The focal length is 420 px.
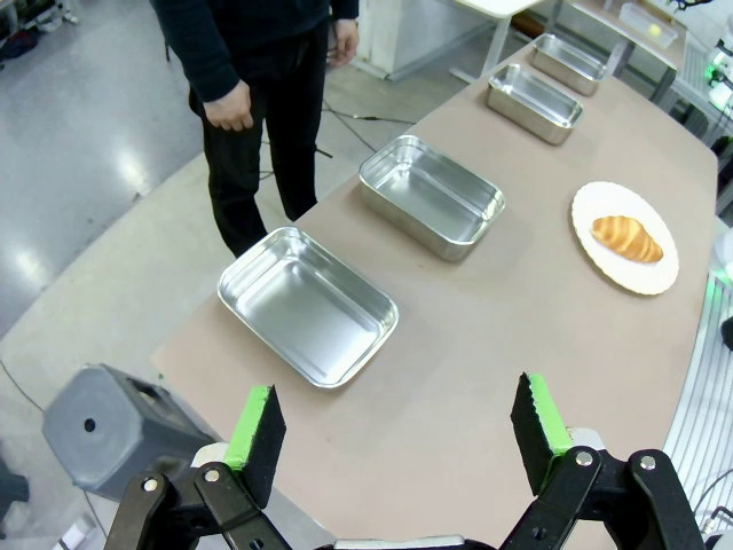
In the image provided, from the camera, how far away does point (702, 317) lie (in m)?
0.717

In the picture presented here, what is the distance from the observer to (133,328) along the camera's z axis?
1409 mm

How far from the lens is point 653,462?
0.083 m

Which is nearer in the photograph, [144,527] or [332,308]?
[144,527]

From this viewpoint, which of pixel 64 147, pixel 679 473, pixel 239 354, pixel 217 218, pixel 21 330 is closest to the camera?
pixel 239 354

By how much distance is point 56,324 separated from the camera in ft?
4.497

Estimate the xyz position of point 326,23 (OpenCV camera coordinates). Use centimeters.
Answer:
(-9.3, -59.8, 83.5)

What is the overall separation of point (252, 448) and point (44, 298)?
189.4cm

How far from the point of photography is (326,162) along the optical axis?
181.6cm

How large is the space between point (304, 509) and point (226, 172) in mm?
895

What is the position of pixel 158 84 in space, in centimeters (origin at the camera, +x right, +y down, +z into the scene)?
(-125.7, -118.7, 209.4)

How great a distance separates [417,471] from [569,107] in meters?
0.726

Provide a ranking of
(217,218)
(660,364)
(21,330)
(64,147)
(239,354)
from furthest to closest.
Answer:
(64,147), (21,330), (217,218), (660,364), (239,354)

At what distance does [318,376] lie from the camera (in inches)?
18.20

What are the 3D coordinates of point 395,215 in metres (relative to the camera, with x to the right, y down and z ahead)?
(0.038, -0.086, 0.544)

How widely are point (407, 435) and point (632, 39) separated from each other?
6.114 ft

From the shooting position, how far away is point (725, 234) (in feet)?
2.548

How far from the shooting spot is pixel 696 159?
0.771 meters

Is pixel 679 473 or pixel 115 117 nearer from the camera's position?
pixel 679 473

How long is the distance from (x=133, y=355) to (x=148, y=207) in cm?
69.6

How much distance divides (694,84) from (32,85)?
4024 mm

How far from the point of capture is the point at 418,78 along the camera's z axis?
220.2 centimetres

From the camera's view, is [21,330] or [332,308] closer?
[332,308]
